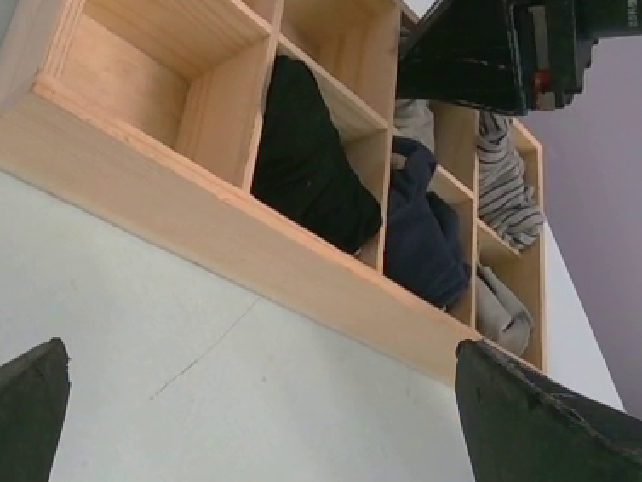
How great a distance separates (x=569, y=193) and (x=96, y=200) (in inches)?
19.32

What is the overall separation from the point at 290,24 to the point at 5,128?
0.194 metres

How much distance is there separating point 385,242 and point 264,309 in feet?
0.206

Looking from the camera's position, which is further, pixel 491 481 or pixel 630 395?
pixel 630 395

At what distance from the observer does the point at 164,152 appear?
20.7 cm

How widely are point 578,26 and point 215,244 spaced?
0.549ft

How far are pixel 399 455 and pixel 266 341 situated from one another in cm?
10.8

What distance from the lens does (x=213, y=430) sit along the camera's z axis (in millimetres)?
262

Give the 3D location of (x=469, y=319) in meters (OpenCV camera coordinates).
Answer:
(0.071, 0.038, 0.327)

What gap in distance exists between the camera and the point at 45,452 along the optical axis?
0.424 ft

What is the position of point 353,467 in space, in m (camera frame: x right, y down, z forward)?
(0.015, 0.110, 0.319)

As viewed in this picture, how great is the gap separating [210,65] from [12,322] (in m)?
0.133

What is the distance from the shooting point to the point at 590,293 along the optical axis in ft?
2.140

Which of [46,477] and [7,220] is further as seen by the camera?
[7,220]

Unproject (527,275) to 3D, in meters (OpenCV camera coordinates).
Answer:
(0.121, 0.021, 0.404)

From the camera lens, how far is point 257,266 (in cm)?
26.9

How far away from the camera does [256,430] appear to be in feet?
0.913

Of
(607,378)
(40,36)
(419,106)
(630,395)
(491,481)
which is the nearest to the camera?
(491,481)

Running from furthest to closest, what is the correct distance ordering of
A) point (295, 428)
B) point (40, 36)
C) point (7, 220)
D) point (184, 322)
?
point (295, 428) → point (184, 322) → point (7, 220) → point (40, 36)

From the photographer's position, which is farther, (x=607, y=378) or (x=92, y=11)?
(x=607, y=378)

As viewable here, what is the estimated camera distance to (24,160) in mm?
213

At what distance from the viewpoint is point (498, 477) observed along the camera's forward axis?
0.123 metres

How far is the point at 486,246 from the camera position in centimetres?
39.6
